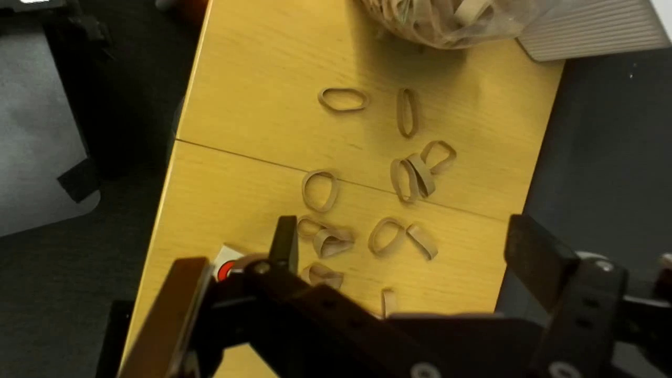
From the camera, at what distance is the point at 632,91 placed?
493mm

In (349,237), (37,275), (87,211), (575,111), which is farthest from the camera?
(37,275)

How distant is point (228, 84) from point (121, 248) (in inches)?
33.19

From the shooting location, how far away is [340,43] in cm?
39.6

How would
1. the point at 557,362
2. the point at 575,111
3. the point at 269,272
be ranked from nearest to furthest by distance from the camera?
1. the point at 557,362
2. the point at 269,272
3. the point at 575,111

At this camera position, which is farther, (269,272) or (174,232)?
(174,232)

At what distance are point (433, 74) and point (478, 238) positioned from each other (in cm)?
22.3

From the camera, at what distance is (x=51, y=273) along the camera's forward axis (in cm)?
96.2

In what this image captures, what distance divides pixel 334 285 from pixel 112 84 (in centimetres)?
85.1

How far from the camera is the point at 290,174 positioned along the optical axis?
396 millimetres

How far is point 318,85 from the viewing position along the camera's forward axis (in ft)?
1.291

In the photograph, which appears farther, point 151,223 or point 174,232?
point 151,223

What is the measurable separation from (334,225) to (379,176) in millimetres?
76

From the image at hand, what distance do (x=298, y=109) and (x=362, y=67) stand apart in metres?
0.084

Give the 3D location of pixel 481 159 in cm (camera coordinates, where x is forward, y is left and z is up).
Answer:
(49.2, -18.6, 3.7)

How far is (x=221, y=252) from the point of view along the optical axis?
14.69 inches

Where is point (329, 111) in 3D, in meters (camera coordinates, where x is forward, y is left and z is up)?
(0.403, 0.006, 0.082)

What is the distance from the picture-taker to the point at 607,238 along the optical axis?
48.4cm

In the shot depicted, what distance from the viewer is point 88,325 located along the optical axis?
1012 millimetres

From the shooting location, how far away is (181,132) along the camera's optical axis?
0.350 m

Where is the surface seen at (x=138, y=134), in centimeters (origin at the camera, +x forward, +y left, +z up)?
(99.5, 50.8, 14.2)

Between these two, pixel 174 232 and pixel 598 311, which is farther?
pixel 174 232

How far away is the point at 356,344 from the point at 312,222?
34.0cm
